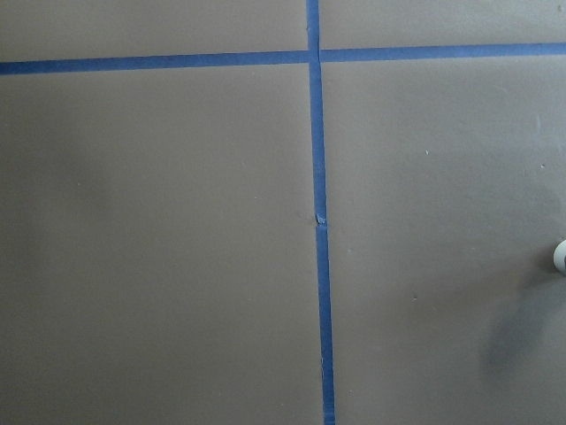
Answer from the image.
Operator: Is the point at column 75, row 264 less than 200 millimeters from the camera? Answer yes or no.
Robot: no
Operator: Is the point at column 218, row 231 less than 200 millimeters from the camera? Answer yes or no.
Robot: no
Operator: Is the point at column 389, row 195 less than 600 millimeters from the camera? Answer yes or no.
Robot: yes
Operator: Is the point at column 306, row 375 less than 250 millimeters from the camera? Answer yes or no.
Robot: no
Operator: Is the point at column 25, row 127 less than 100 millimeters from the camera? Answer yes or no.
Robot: no
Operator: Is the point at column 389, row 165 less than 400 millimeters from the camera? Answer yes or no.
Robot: yes
